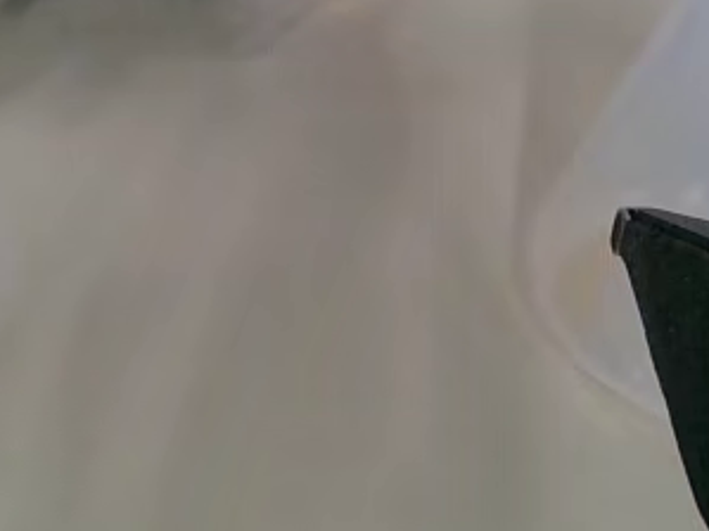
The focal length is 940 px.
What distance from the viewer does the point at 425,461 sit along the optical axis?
0.687 ft

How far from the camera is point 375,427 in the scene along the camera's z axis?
21.5 cm

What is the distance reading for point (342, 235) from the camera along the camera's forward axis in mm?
259

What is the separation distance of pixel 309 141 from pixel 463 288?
7.7cm

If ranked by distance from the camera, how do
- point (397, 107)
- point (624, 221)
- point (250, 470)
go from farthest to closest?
point (397, 107)
point (250, 470)
point (624, 221)

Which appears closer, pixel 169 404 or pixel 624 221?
pixel 624 221

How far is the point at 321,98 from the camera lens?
0.311m

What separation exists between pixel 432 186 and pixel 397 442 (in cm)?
8.9

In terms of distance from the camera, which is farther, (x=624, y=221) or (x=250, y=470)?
(x=250, y=470)

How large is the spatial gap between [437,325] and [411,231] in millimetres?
34

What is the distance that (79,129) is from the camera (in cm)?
29.9

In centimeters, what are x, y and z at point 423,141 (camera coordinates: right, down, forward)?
(2.1, -3.9, 29.1)

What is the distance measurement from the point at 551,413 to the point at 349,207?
83 mm

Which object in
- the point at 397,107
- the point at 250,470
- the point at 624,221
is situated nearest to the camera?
the point at 624,221

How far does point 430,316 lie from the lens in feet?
0.783

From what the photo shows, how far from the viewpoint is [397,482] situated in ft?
0.674

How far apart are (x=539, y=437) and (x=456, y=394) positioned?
0.81 inches

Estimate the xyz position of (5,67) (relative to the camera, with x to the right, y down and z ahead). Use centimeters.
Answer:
(-12.6, -7.1, 32.3)

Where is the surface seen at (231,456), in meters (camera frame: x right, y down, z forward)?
(-0.027, 0.042, 0.210)

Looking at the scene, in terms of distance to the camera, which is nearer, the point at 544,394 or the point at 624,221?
the point at 624,221

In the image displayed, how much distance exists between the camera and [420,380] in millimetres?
225

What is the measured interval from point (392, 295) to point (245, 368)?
0.142ft

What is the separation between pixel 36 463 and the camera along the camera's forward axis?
0.675 ft
